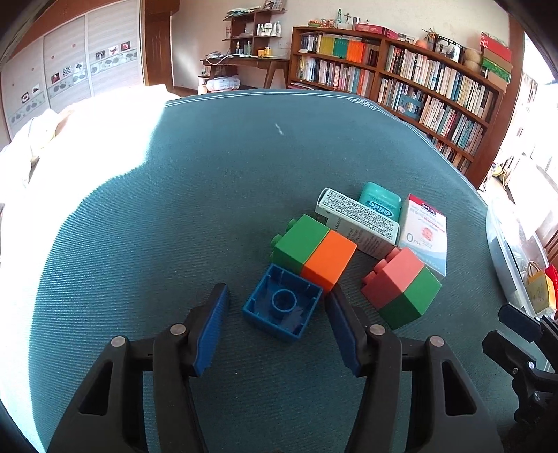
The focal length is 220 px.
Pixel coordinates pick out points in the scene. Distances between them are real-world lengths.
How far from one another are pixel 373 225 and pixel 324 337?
0.264 feet

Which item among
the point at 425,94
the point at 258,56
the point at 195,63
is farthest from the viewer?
the point at 195,63

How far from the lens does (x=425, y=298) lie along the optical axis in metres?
0.097

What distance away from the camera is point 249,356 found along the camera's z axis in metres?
0.101

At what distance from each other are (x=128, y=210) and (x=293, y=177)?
0.157 m

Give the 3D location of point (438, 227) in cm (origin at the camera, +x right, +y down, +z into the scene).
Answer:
(13.7, -0.5, 14.3)

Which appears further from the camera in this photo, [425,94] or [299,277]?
[425,94]

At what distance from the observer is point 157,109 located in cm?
32.5

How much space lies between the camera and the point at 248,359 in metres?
0.100

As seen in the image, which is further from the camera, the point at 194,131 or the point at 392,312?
the point at 194,131

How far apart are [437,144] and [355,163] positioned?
1298 mm

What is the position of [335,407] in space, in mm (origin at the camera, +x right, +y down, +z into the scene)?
(32, 95, 84)

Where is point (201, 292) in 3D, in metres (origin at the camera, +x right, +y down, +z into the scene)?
(-0.045, 0.036, 0.121)

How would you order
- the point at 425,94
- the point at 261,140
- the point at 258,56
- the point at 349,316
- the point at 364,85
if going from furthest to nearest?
the point at 258,56 > the point at 364,85 > the point at 425,94 > the point at 261,140 > the point at 349,316

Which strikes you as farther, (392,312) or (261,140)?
(261,140)

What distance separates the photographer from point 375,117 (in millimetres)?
364

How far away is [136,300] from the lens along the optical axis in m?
0.111

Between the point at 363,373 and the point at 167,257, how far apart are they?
0.133m

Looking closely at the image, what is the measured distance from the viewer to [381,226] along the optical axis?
0.451 ft

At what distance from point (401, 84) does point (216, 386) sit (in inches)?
62.48

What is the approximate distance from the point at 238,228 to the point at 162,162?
13.2 centimetres

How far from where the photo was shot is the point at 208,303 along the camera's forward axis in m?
0.095

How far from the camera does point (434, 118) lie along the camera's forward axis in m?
0.913
